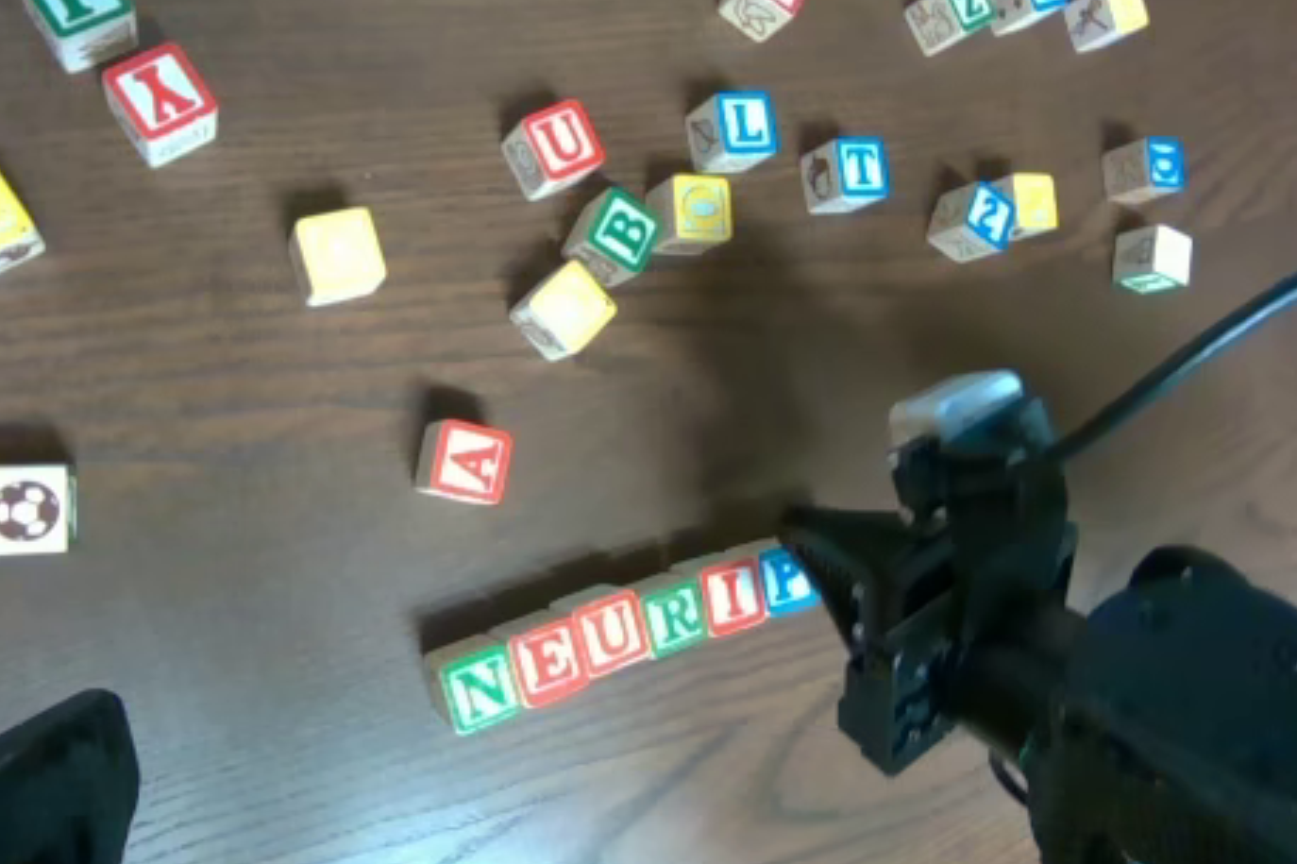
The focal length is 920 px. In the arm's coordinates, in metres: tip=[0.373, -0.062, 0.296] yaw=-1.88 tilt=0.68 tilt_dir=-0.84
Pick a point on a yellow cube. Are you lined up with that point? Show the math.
Yellow cube: pixel (335, 253)
Spot straight below the gripper: (282, 583)
Gap right in the image ≈ 0.011 m
Gap up in the image ≈ 0.130 m
Image right, in the arm's axes = (cos(yaw), sin(yaw)) = (cos(-1.88), sin(-1.88)) = (-0.304, -0.953)
Image up, in the arm's axes = (-sin(yaw), cos(yaw)) = (0.953, -0.304)
Move = gap right * image right + gap up * image up = 0.011 * (-0.304, -0.953) + 0.130 * (0.953, -0.304) = (0.121, -0.050) m
Target = tip + move = (0.373, -0.062) + (0.121, -0.050) = (0.494, -0.112) m
Length of the move = sqrt(0.121^2 + (-0.050)^2) = 0.131 m
Lined up (within 0.02 m)? 0.131 >= 0.02, so no
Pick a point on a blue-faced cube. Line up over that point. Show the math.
Blue-faced cube: pixel (845, 177)
Spot straight below the gripper: (282, 583)
Gap right in the image ≈ 0.256 m
Gap up in the image ≈ 0.200 m
Image right, in the arm's axes = (cos(yaw), sin(yaw)) = (cos(-1.88), sin(-1.88)) = (-0.304, -0.953)
Image up, in the arm's axes = (-sin(yaw), cos(yaw)) = (0.953, -0.304)
Move = gap right * image right + gap up * image up = 0.256 * (-0.304, -0.953) + 0.200 * (0.953, -0.304) = (0.113, -0.305) m
Target = tip + move = (0.373, -0.062) + (0.113, -0.305) = (0.486, -0.367) m
Length of the move = sqrt(0.113^2 + (-0.305)^2) = 0.325 m
Lined up before the move (within 0.02 m)? 0.325 >= 0.02, so no
